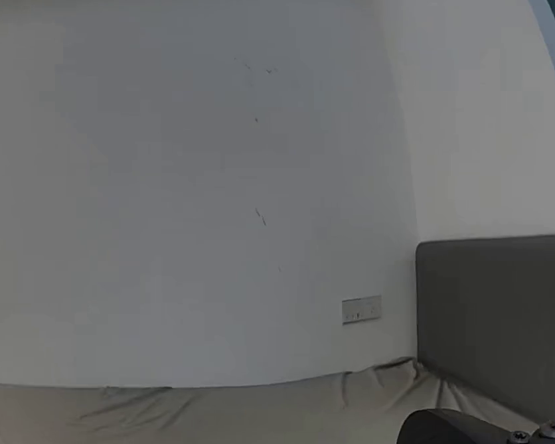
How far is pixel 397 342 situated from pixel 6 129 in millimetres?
1887

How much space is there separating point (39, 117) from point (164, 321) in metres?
0.990

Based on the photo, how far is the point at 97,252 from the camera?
1317mm

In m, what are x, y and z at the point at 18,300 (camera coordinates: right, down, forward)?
(-1.007, 0.323, 1.230)

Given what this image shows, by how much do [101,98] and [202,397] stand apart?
1.237m

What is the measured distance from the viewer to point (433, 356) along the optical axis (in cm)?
138.3

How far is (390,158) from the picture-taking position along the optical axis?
62.54 inches

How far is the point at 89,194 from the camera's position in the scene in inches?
52.19

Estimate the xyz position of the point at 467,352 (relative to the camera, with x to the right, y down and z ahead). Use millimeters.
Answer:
(674, 432, 1178)

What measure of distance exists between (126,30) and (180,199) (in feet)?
2.602

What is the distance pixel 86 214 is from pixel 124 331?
1.576 feet

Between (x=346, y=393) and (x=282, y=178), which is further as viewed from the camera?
(x=282, y=178)

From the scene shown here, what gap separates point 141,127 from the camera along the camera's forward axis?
1389 mm

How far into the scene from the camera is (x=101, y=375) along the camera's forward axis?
1283 mm

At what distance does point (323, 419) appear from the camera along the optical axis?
107.2 centimetres

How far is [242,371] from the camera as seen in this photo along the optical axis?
4.593ft

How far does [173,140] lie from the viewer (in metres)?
1.411

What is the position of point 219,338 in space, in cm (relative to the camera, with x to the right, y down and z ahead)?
(-21.0, 44.5, 139.1)

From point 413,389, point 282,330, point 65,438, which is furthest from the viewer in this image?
point 282,330

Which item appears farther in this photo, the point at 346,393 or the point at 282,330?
the point at 282,330

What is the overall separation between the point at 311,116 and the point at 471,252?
31.96 inches

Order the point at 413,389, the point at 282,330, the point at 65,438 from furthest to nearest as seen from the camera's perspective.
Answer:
the point at 282,330 > the point at 413,389 > the point at 65,438

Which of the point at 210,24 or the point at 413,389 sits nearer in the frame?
the point at 413,389
